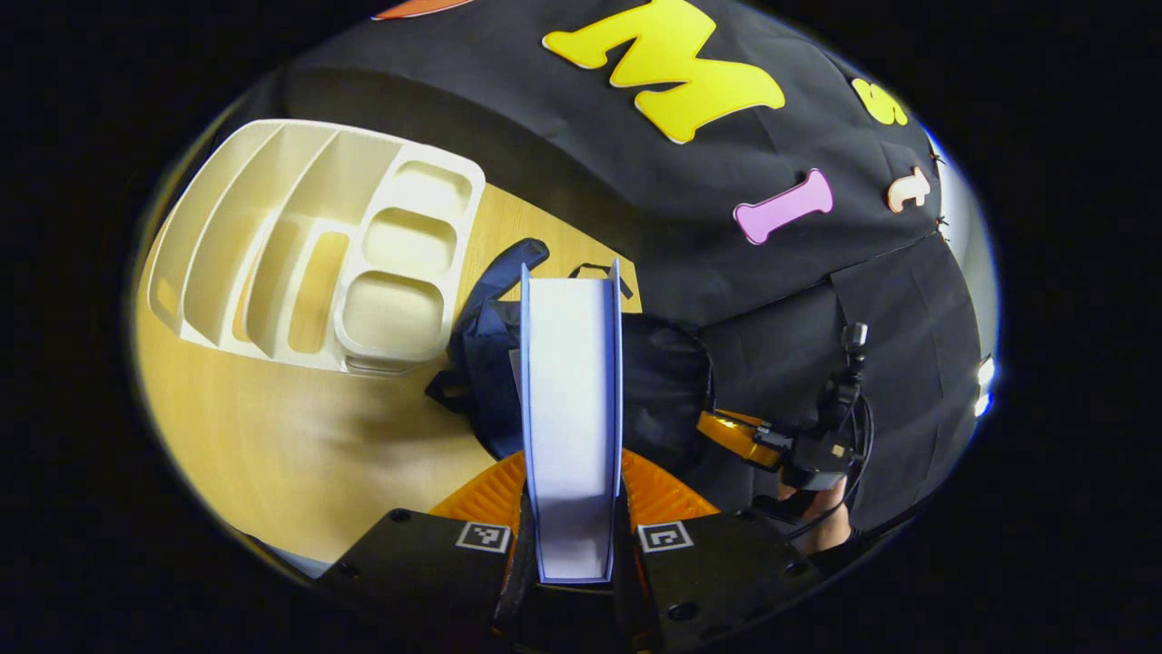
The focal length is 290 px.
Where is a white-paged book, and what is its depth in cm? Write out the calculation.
Pixel: (570, 307)
Endpoints: (522, 422), (621, 422)
Span in pixels = 621 - 522 = 99 px
True span: about 3.8 cm
Distance from the camera = focal length * true span / span in pixels = 290 * 3.8 / 99 = 11.1 cm
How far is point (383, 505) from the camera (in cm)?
23.5
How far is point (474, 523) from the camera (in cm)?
6.5
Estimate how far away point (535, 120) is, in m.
0.355
